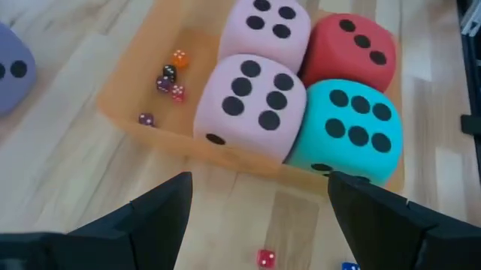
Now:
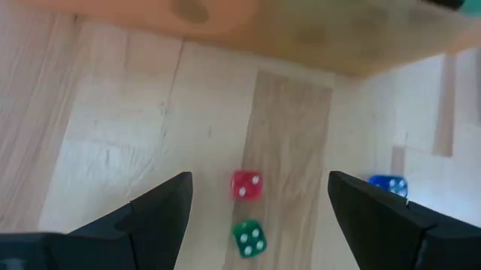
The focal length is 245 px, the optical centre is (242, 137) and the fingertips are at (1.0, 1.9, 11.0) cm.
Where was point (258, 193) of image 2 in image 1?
[272, 264]
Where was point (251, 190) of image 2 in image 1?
[269, 262]
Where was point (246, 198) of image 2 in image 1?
[265, 266]
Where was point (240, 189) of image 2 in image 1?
[263, 260]
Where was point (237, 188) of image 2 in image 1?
[261, 260]
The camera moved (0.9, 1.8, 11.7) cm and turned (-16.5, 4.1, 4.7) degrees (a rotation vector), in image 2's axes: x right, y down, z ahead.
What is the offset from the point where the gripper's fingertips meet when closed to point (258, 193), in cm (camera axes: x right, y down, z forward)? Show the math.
Same point in image 1: (272, 264)
Lens distortion: small, but the point shifts too little to triangulate reliably
Depth ≈ 11.5 cm
Right of the camera = (x - centre x) * depth / focal length = (258 - 242) * 11.5 / 245 = 0.8 cm
Down from the camera = (y - centre y) * depth / focal length = (193 - 137) * 11.5 / 245 = 2.6 cm
From the fingertips = (right, down, depth) - fingertips = (0.8, 2.6, 11.5) - (1.0, 1.9, 11.0) = (-0.2, 0.7, 0.5) cm
If I closed now, would that point be between the fingertips? yes
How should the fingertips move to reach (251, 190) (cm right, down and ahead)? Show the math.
Same point in image 1: (269, 262)
Lens distortion: small
Without the rotation = (269, 262) rotated by (16.5, -4.1, -4.7) degrees = (256, 181)
Disparity in y = 181 - 190 = -9 px, too small to triangulate
Depth ≈ 11.5 cm
Right of the camera = (x - centre x) * depth / focal length = (251 - 242) * 11.5 / 245 = 0.4 cm
Down from the camera = (y - centre y) * depth / focal length = (190 - 137) * 11.5 / 245 = 2.5 cm
From the fingertips = (right, down, depth) - fingertips = (0.4, 2.5, 11.5) - (1.0, 1.9, 11.0) = (-0.6, 0.6, 0.5) cm
If I closed now, would that point be between the fingertips? yes
